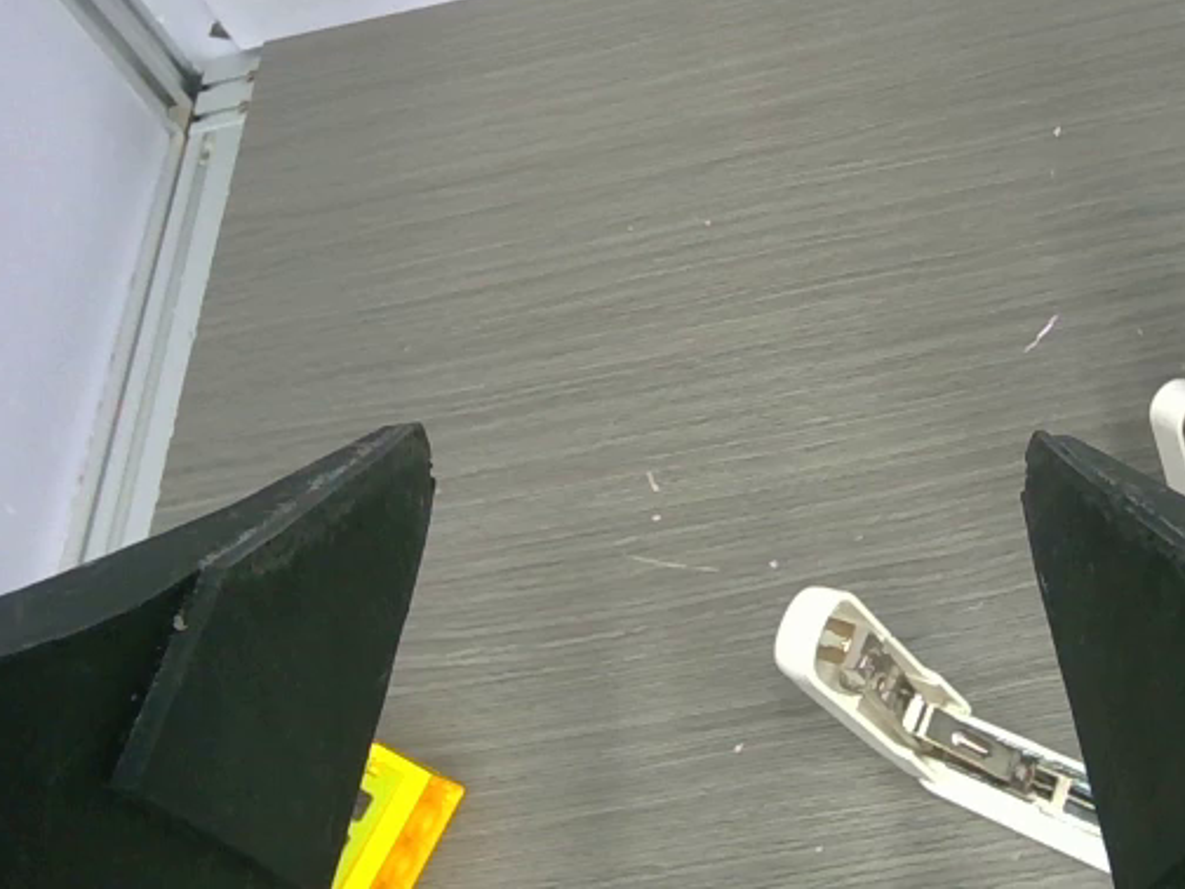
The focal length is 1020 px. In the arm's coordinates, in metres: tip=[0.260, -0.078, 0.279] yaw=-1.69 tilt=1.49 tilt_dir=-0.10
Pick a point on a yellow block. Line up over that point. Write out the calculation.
Yellow block: pixel (407, 800)
Spot straight below the gripper: (845, 804)
Offset right in the image ≈ -0.154 m
Offset up in the image ≈ 0.000 m
Image right, in the arm's axes = (cos(yaw), sin(yaw)) = (cos(-1.69), sin(-1.69)) = (-0.119, -0.993)
Image up, in the arm's axes = (-sin(yaw), cos(yaw)) = (0.993, -0.119)
Move = offset right * image right + offset up * image up = -0.154 * (-0.119, -0.993) + 0.000 * (0.993, -0.119) = (0.018, 0.153) m
Target = tip + move = (0.260, -0.078) + (0.018, 0.153) = (0.278, 0.075) m
Length of the move = sqrt(0.018^2 + 0.153^2) = 0.154 m
Lined up before moving (within 0.02 m)? 0.154 >= 0.02, so no
